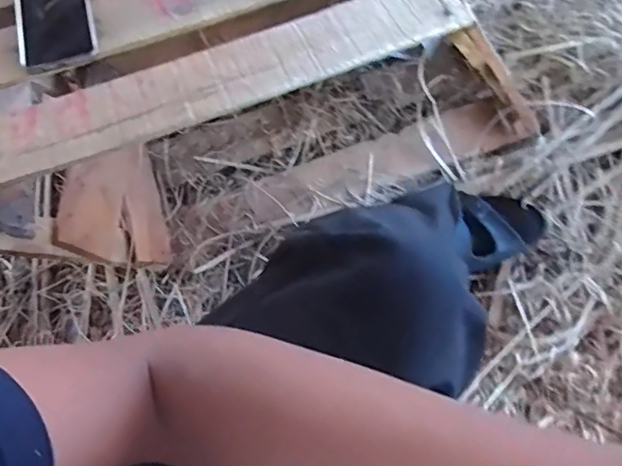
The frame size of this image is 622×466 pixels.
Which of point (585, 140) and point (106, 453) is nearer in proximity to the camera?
point (106, 453)

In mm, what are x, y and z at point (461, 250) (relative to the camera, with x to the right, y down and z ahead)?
(186, 19, 708)

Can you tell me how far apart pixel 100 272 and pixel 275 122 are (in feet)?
1.116

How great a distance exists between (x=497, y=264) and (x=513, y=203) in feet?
0.284

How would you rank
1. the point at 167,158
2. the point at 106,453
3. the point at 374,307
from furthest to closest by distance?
the point at 167,158 > the point at 374,307 > the point at 106,453

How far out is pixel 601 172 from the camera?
80.3 centimetres

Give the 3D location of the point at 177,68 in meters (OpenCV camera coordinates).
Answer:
(-0.131, -0.162, 0.486)

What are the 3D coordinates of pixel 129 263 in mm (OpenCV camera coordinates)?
(-238, 40, 654)

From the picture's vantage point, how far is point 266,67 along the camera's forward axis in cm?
48.9

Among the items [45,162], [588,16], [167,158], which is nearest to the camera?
[45,162]

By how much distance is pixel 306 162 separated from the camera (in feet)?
2.573

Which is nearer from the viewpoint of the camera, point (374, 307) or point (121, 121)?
point (374, 307)

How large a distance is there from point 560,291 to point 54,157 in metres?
0.615

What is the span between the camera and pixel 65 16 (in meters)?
0.496

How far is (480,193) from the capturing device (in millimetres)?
799

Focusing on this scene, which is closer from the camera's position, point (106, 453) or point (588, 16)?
point (106, 453)

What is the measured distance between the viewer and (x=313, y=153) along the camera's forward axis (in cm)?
78.6

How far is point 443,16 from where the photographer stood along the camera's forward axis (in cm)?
51.7

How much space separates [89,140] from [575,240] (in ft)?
2.083

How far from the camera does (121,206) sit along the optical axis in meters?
0.656

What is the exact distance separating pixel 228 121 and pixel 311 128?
0.433 feet

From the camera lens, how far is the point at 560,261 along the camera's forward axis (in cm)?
73.6

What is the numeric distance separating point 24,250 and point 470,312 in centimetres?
46.0
